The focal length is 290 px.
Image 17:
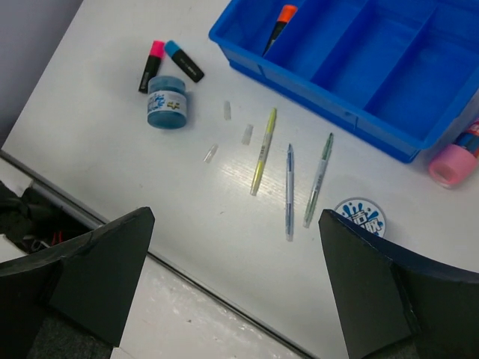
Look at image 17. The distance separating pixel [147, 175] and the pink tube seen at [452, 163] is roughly 45.6 cm.
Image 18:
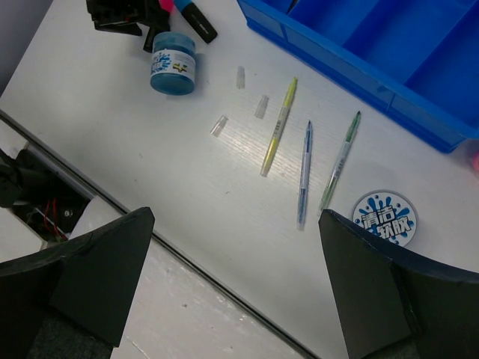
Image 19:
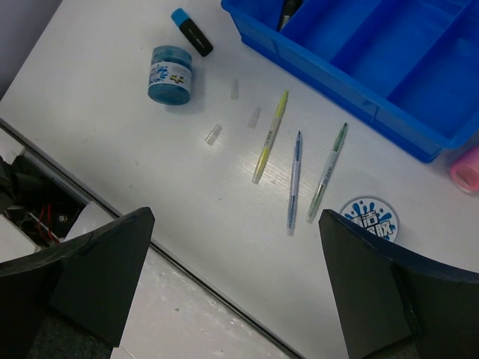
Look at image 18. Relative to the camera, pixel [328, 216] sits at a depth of 13.4 cm.
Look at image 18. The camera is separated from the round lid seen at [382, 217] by 29.1 cm.
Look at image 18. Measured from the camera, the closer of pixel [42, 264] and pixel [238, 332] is pixel [42, 264].
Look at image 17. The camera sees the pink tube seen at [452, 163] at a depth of 34.7 cm.
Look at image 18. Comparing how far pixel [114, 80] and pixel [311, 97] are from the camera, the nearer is pixel [311, 97].
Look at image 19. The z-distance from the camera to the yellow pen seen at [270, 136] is 42.5 cm.
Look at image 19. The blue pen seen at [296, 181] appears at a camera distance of 40.4 cm.
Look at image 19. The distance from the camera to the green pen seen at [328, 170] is 39.4 cm.
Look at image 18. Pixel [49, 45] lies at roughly 58.6 cm from the camera.
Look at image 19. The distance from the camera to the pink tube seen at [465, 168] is 32.1 cm.
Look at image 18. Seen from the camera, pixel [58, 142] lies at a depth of 53.8 cm.
